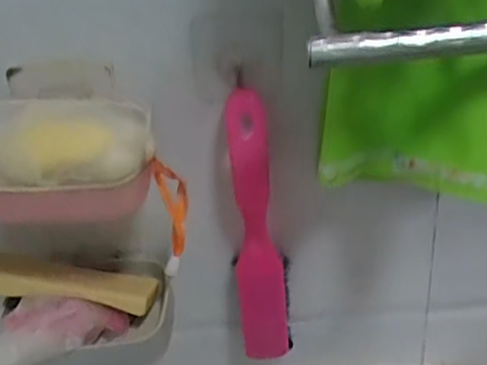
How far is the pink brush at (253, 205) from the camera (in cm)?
50.1
